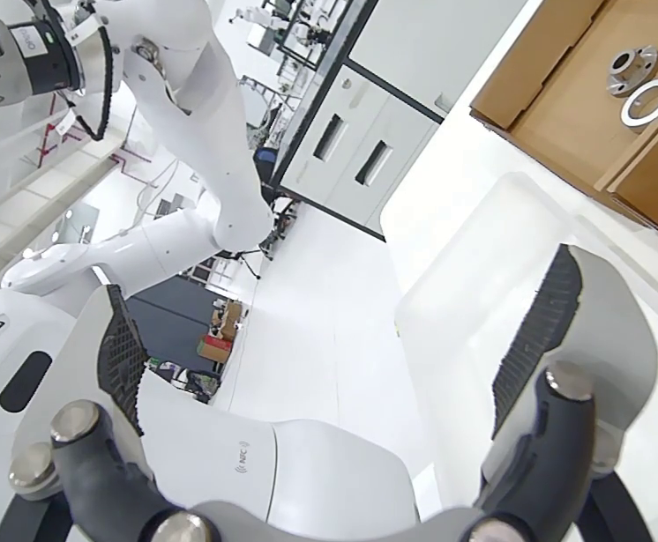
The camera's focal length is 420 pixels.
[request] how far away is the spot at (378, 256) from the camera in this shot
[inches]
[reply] About 111.1 inches.
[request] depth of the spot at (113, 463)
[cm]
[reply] Roughly 7.2 centimetres.
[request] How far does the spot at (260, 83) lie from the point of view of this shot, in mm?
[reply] Close to 5435 millimetres.
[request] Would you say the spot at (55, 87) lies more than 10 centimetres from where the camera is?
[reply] Yep.
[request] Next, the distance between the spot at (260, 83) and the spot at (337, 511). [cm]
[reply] I get 574.3 centimetres.
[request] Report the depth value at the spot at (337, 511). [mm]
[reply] 445 millimetres.
